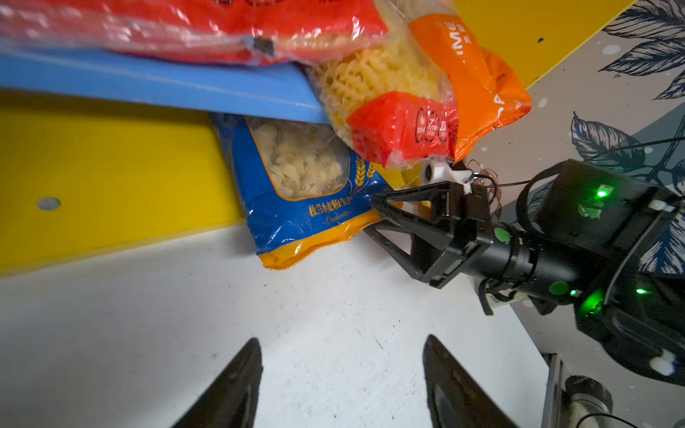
Prompt: If I'm looking through this camera, how far away is pixel (169, 132)? Use a full sentence.
Response: The camera sees pixel (169, 132) at a depth of 23.0 centimetres.

Prompt: Checking: how far is the red bag at (400, 129) from my camera right now? Use a full sentence.
Response: The estimated depth of the red bag at (400, 129) from the camera is 14.0 centimetres.

Prompt: How far off is the red bag at (400, 129) from pixel (204, 143)? Use a full sentence.
Response: The segment joining pixel (204, 143) and the red bag at (400, 129) has a length of 20.6 centimetres.

Prompt: Depth to pixel (89, 173), please. Use a full sentence.
Response: In this image, the depth of pixel (89, 173) is roughly 17.7 centimetres.

Prompt: Estimate the camera's range to pixel (243, 54). Use a full sentence.
Response: By my estimate, pixel (243, 54) is 9.3 centimetres from the camera.

Prompt: At what distance from the camera does pixel (204, 143) appear? Use a full sentence.
Response: In this image, the depth of pixel (204, 143) is roughly 24.7 centimetres.

Prompt: Depth estimate for pixel (133, 310), please. Use a full sentence.
Response: Pixel (133, 310) sits 16.4 centimetres from the camera.

Prompt: distance camera pixel (212, 288)
Use a full sentence.
Response: Pixel (212, 288) lies at roughly 19.8 centimetres from the camera.

